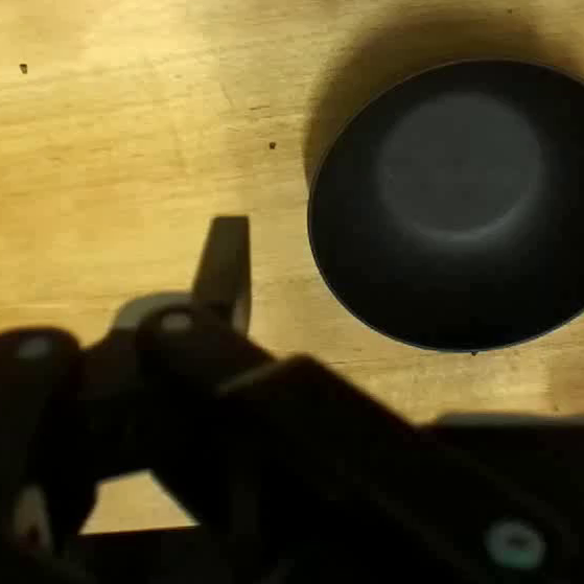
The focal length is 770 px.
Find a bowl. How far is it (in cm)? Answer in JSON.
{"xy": [477, 196], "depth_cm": 44.5}
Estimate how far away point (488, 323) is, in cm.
44.4
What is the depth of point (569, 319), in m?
0.424
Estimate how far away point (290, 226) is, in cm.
46.3
